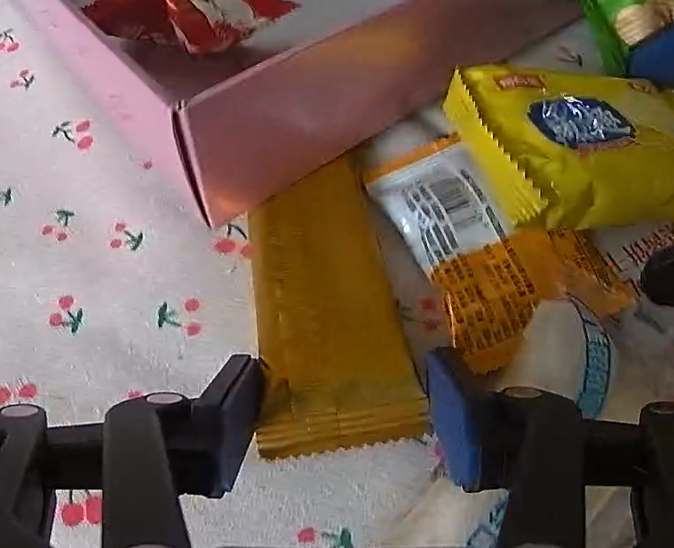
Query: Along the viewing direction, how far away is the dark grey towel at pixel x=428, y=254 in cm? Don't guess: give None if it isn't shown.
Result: None
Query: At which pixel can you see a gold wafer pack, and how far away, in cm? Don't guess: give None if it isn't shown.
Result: x=326, y=287, 17.2 centimeters
